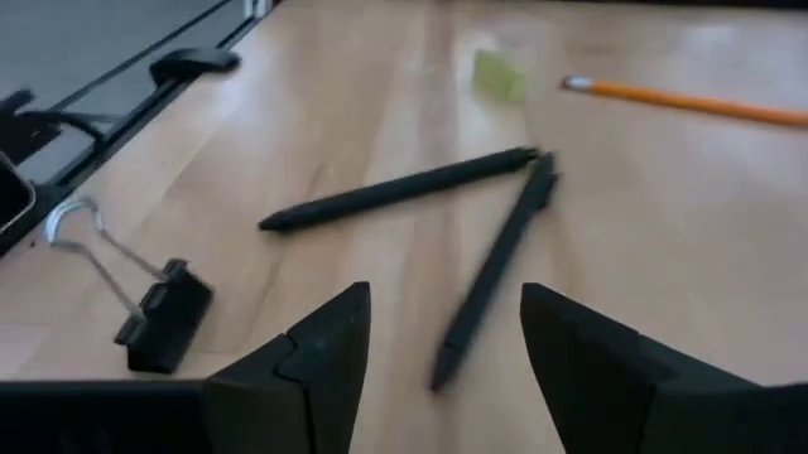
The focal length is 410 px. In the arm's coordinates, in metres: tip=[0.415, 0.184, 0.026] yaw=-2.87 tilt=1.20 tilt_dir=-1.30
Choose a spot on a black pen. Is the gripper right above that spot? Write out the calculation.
Black pen: at (534, 197)
Going straight down, the gripper lands at: (440, 355)
Offset right in the picture ≈ 0.048 m
Offset up in the picture ≈ 0.081 m
Picture right, in the arm's axes = (cos(yaw), sin(yaw)) = (cos(-2.87), sin(-2.87)) = (-0.963, -0.268)
Picture up, in the arm's axes = (-sin(yaw), cos(yaw)) = (0.268, -0.963)
Move = offset right × picture right + offset up × picture up = 0.048 × (-0.963, -0.268) + 0.081 × (0.268, -0.963) = (-0.025, -0.091) m
Target = tip + move = (0.415, 0.184) + (-0.025, -0.091) = (0.390, 0.093) m
Length of the move = √((-0.025)² + (-0.091)²) = 0.094 m
Lined up (within 0.02 m)? 0.094 ≥ 0.02, so no
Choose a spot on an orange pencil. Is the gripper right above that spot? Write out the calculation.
Orange pencil: at (578, 83)
Going straight down, the gripper lands at: (440, 355)
Offset right in the picture ≈ 0.110 m
Offset up in the picture ≈ 0.211 m
Picture right, in the arm's axes = (cos(yaw), sin(yaw)) = (cos(-2.87), sin(-2.87)) = (-0.963, -0.268)
Picture up, in the arm's axes = (-sin(yaw), cos(yaw)) = (0.268, -0.963)
Move = offset right × picture right + offset up × picture up = 0.110 × (-0.963, -0.268) + 0.211 × (0.268, -0.963) = (-0.049, -0.233) m
Target = tip + move = (0.415, 0.184) + (-0.049, -0.233) = (0.366, -0.049) m
Length of the move = √((-0.049)² + (-0.233)²) = 0.238 m
Lined up (within 0.02 m)? 0.238 ≥ 0.02, so no
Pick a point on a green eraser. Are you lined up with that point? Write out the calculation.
Green eraser: at (498, 76)
Going straight down, the gripper lands at: (440, 355)
Offset right in the picture ≈ 0.051 m
Offset up in the picture ≈ 0.205 m
Picture right, in the arm's axes = (cos(yaw), sin(yaw)) = (cos(-2.87), sin(-2.87)) = (-0.963, -0.268)
Picture up, in the arm's axes = (-sin(yaw), cos(yaw)) = (0.268, -0.963)
Move = offset right × picture right + offset up × picture up = 0.051 × (-0.963, -0.268) + 0.205 × (0.268, -0.963) = (0.006, -0.211) m
Target = tip + move = (0.415, 0.184) + (0.006, -0.211) = (0.421, -0.027) m
Length of the move = √(0.006² + (-0.211)²) = 0.211 m
Lined up (within 0.02 m)? 0.211 ≥ 0.02, so no
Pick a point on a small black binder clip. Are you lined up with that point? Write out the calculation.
Small black binder clip: at (155, 334)
Going straight down, the gripper lands at: (440, 355)
Offset right in the picture ≈ -0.088 m
Offset up in the picture ≈ 0.002 m
Picture right, in the arm's axes = (cos(yaw), sin(yaw)) = (cos(-2.87), sin(-2.87)) = (-0.963, -0.268)
Picture up, in the arm's axes = (-sin(yaw), cos(yaw)) = (0.268, -0.963)
Move = offset right × picture right + offset up × picture up = -0.088 × (-0.963, -0.268) + 0.002 × (0.268, -0.963) = (0.085, 0.022) m
Target = tip + move = (0.415, 0.184) + (0.085, 0.022) = (0.500, 0.206) m
Length of the move = √(0.085² + 0.022²) = 0.088 m
Lined up (within 0.02 m)? 0.088 ≥ 0.02, so no
